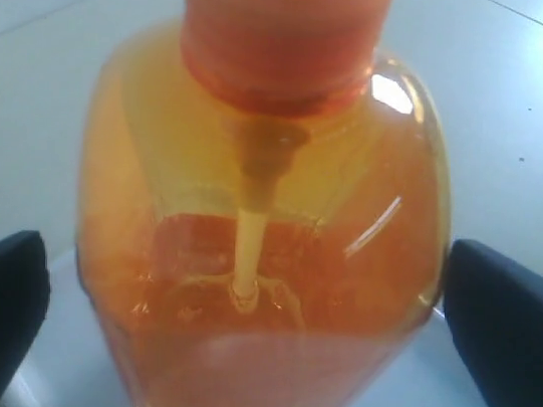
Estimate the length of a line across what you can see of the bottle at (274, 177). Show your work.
Physical span ≈ 25.9 cm
Opposite edges: (80, 177), (447, 177)
Span in the image = 447 − 80 = 367 px
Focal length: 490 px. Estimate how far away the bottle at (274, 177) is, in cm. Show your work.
Depth = focal length × physical span ÷ span in the image = 490 × 25.9 ÷ 367 = 34.6 cm
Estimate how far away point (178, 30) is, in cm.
45.2
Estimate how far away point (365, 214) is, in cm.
33.4
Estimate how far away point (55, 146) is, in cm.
35.5
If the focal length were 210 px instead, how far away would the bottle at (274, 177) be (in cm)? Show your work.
Depth = focal length × physical span ÷ span in the image = 210 × 25.9 ÷ 367 = 14.8 cm
